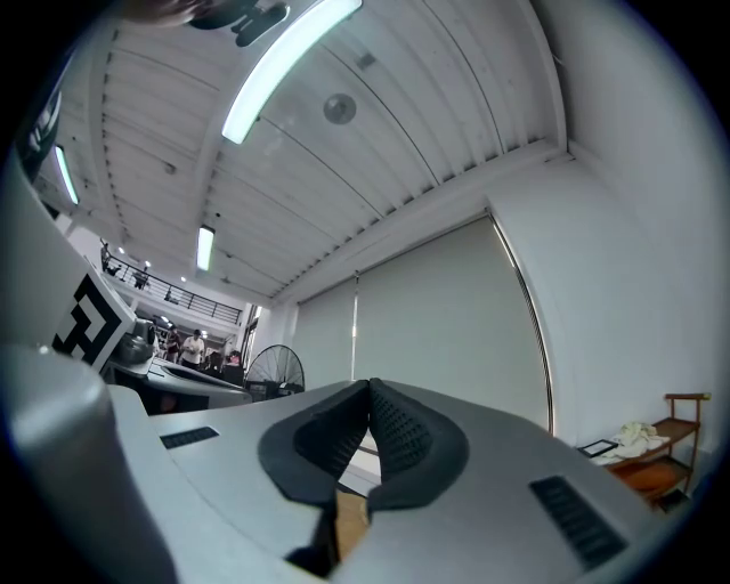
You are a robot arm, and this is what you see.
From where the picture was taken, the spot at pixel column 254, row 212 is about 207.8 cm away.
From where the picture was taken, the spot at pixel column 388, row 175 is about 170.7 cm away.
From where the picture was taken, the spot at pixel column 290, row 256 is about 297.1 cm away.
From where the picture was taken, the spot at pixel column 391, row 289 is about 216.3 cm away.
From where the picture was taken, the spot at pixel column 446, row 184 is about 170.4 cm away.
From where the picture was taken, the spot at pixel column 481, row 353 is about 122.9 cm away.
